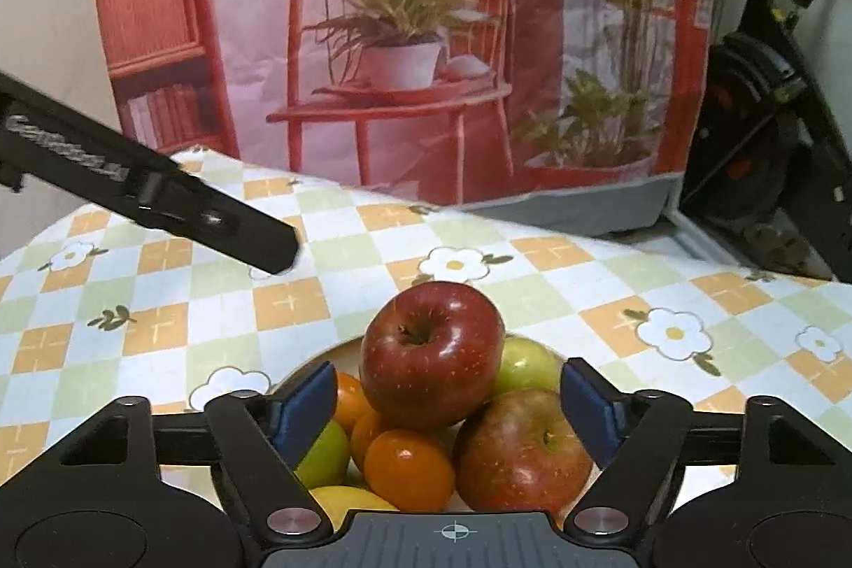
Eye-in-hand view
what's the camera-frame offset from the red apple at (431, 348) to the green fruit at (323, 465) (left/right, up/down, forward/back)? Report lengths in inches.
left 2.0, down 2.4, forward 0.6
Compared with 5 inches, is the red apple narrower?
Yes
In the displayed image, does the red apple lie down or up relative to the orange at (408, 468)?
up
